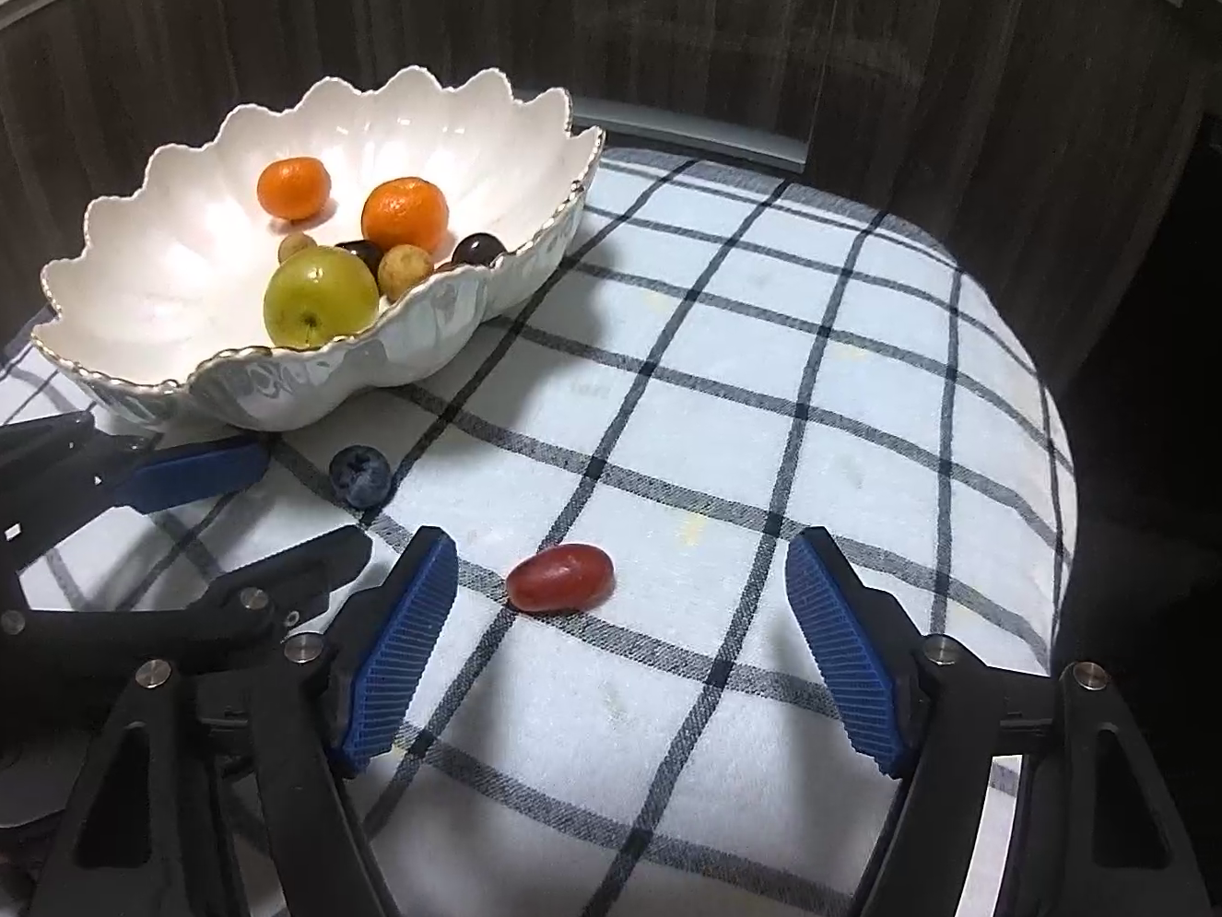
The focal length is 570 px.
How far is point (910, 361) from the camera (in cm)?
22.9
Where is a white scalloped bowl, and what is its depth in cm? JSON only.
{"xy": [154, 262], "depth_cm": 23.2}
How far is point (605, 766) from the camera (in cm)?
12.0
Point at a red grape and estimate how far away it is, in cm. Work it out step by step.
Position in the image: (561, 580)
Opposite edges: (505, 588), (615, 571)
Apparent span = sqrt((615 - 505)^2 + (588 - 571)^2) = 111 px
True span ≈ 3.1 cm
Depth = focal length * true span / apparent span = 570 * 3.1 / 111 = 15.9 cm
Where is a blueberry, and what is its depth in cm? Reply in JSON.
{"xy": [361, 476], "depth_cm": 16.9}
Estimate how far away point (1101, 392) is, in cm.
45.8
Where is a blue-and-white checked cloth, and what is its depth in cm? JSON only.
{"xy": [753, 409], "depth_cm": 21.0}
